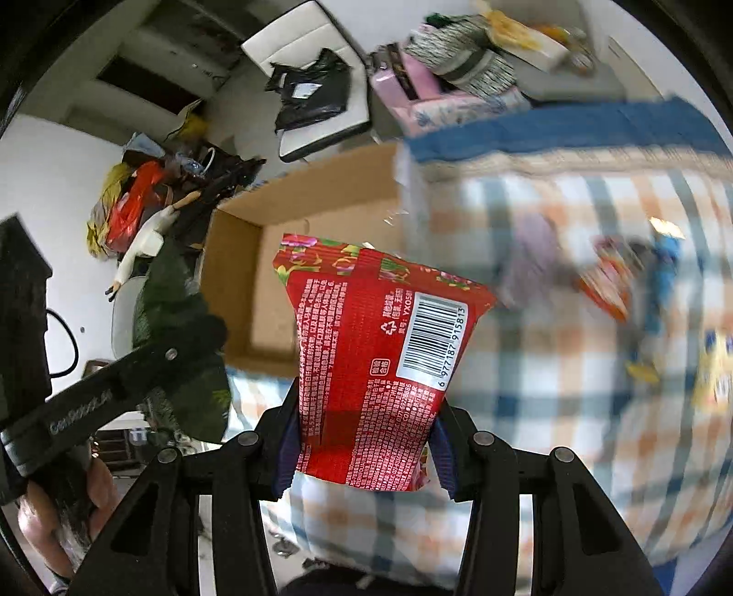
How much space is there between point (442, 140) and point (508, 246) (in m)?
0.189

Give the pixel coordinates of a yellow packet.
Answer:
(714, 371)

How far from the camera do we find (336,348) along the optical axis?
0.085 m

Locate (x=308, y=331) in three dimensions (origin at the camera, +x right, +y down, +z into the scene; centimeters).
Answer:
(-1.7, 0.6, 8.5)

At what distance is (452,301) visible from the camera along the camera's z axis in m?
0.082

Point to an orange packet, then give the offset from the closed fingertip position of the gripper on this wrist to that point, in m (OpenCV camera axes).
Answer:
(604, 279), offset (0.230, -0.066, 0.068)

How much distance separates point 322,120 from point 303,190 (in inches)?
31.09

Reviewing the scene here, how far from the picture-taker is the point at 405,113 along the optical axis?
81.7 centimetres

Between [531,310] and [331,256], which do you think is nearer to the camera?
[331,256]

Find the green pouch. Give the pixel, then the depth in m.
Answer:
(201, 406), 0.129 m

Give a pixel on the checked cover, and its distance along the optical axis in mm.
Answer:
[572,366], 227 mm

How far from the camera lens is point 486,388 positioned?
269 millimetres

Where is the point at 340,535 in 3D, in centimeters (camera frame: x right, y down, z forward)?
(-3.5, 32.6, 31.4)

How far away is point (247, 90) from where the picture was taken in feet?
7.644

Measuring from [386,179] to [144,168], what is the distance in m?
2.042

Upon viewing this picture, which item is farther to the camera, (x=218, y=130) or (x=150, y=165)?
(x=218, y=130)

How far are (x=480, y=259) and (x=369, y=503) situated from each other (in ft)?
1.086

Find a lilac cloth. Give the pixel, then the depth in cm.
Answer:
[531,256], 26.3 cm

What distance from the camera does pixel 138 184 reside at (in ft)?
4.244

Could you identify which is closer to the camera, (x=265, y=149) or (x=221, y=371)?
(x=221, y=371)

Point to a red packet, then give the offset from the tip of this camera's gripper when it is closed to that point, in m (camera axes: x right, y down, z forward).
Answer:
[375, 366], offset (0.002, -0.019, -0.043)

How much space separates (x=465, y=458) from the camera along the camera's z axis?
70mm

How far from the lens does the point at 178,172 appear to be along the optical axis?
1.641m
